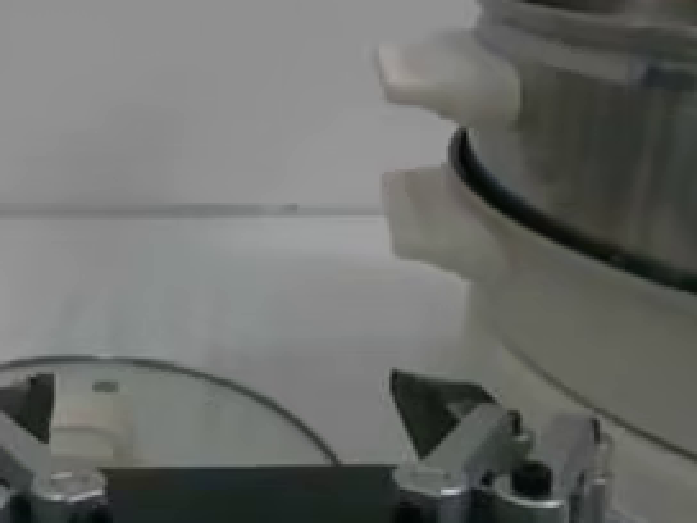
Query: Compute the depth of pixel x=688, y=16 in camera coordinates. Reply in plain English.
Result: The estimated depth of pixel x=688, y=16 from the camera is 451mm.
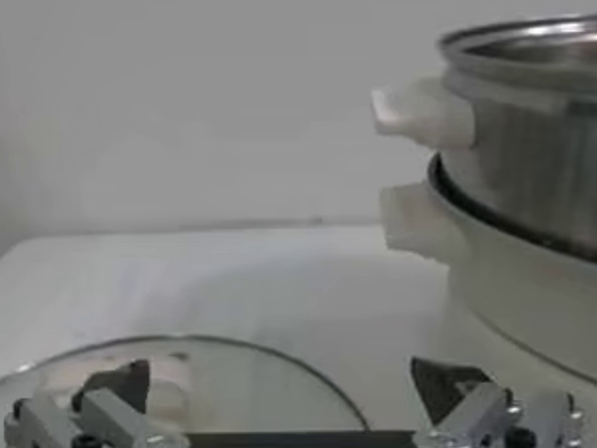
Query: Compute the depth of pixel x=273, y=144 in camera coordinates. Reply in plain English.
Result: The estimated depth of pixel x=273, y=144 from the camera is 694mm.
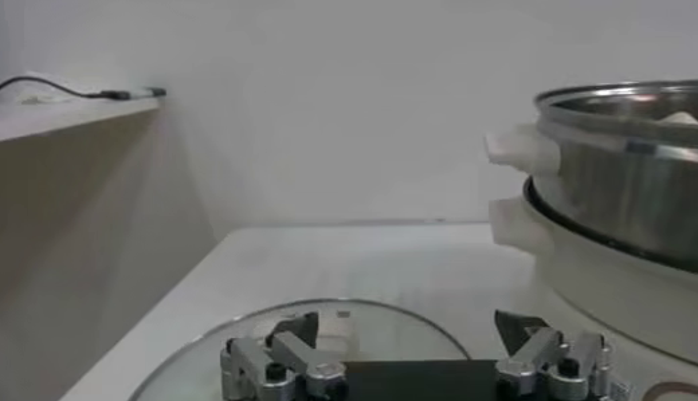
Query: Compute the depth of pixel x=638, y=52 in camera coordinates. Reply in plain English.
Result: The estimated depth of pixel x=638, y=52 from the camera is 574mm.
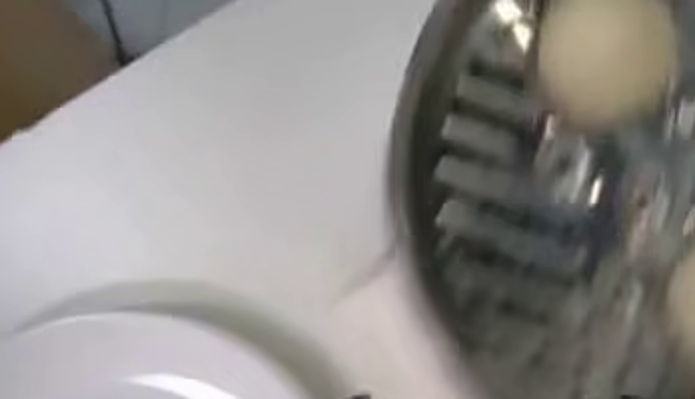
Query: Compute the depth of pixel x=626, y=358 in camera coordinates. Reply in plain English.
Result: The estimated depth of pixel x=626, y=358 from the camera is 336mm.
